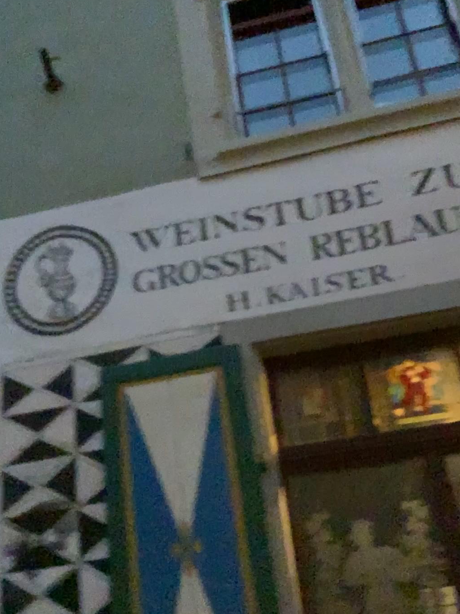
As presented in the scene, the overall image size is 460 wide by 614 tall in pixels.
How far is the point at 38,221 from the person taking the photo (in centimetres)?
436

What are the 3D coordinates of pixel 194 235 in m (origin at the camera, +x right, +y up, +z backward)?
(-0.20, 0.40, -4.10)

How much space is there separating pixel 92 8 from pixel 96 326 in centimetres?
231

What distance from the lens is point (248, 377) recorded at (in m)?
3.64

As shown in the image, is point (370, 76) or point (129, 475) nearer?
point (129, 475)

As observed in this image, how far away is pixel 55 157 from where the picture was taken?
179 inches

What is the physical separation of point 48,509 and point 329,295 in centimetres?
180

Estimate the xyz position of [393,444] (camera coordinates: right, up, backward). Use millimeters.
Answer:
(807, -681, -3614)

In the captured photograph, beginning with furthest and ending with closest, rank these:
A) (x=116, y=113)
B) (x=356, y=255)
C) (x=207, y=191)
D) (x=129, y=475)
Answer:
(x=116, y=113)
(x=207, y=191)
(x=356, y=255)
(x=129, y=475)

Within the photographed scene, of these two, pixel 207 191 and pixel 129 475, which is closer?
pixel 129 475

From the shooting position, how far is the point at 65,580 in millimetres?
3480

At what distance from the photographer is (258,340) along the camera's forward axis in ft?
12.3

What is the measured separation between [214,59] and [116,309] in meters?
1.76

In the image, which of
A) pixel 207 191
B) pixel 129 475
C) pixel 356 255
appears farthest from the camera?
pixel 207 191

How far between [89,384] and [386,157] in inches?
79.8

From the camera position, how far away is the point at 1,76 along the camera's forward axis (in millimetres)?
4903

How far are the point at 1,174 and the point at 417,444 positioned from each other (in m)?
3.00

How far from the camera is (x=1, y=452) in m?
3.81

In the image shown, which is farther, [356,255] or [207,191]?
[207,191]

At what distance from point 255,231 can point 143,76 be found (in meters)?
1.42

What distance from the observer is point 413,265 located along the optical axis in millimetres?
3737

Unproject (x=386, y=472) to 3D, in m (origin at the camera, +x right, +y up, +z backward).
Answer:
(0.77, -0.81, -3.58)

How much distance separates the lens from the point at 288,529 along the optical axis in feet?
11.1
